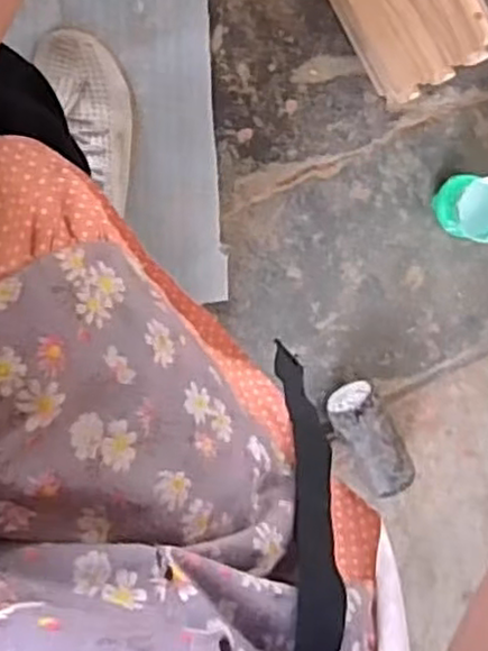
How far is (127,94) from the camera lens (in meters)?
0.668

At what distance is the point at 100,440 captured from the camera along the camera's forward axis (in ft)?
1.122

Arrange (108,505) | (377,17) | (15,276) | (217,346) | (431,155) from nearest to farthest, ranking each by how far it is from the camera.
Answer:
(15,276) → (108,505) → (217,346) → (377,17) → (431,155)

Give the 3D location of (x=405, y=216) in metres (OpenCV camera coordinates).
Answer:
(0.164, -0.113, 0.773)

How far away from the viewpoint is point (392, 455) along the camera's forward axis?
0.772 meters

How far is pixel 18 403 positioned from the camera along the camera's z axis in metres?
0.320

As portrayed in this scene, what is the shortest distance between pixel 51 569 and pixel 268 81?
0.521 m

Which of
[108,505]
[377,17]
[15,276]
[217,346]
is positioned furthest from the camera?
[377,17]

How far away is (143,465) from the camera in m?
0.354

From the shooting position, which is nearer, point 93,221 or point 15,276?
point 15,276

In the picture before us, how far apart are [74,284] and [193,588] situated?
0.446 ft

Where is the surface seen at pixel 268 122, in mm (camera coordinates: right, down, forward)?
(25, -201, 729)

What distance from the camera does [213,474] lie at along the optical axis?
38.5 centimetres

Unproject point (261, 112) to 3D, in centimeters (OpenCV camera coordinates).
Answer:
(1.8, -21.0, 72.7)

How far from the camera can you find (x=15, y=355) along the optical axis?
314mm

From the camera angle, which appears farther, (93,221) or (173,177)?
(173,177)

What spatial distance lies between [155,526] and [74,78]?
0.436 m

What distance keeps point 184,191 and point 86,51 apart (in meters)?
0.162

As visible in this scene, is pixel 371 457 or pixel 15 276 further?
pixel 371 457

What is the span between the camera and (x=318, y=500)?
17.23 inches

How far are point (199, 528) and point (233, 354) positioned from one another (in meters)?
0.141

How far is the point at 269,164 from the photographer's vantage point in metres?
0.739
